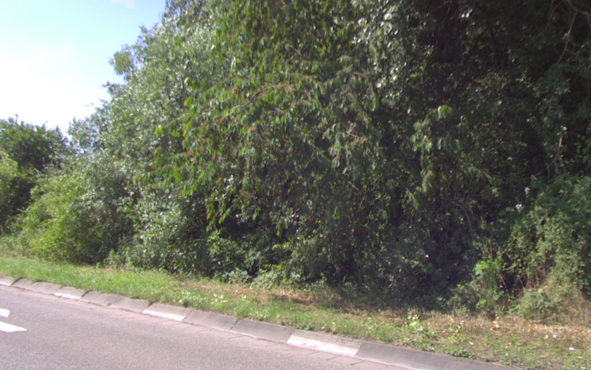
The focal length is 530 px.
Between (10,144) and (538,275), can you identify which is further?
(10,144)

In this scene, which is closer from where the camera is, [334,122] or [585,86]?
[334,122]

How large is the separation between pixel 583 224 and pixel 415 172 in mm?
2824

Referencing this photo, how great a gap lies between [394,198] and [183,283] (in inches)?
191

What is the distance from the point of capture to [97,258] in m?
15.6

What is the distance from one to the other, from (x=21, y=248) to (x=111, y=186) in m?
5.45

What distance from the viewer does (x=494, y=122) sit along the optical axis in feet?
31.0

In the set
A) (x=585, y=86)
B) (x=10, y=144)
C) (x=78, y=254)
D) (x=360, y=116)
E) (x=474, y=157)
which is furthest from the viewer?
(x=10, y=144)

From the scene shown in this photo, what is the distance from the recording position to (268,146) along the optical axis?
8850 millimetres

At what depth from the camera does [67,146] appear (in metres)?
35.5

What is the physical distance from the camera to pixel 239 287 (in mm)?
11343

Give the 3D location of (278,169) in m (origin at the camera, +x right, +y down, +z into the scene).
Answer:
(-0.32, -0.29, 10.46)

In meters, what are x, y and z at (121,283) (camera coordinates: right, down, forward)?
(-3.46, 1.91, 10.58)

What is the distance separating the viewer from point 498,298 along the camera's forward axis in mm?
8112

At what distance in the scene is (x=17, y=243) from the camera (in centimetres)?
1970

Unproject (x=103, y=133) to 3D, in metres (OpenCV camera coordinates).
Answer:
(-5.16, -1.33, 14.39)

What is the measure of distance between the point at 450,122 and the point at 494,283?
2.99 metres

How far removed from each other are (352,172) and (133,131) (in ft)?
25.7

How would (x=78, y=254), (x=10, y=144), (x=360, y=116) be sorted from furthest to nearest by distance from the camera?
1. (x=10, y=144)
2. (x=78, y=254)
3. (x=360, y=116)

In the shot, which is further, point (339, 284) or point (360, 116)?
point (339, 284)

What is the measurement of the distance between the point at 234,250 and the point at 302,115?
14.2 feet

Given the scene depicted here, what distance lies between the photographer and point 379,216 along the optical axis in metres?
9.57

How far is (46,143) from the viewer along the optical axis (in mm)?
40827
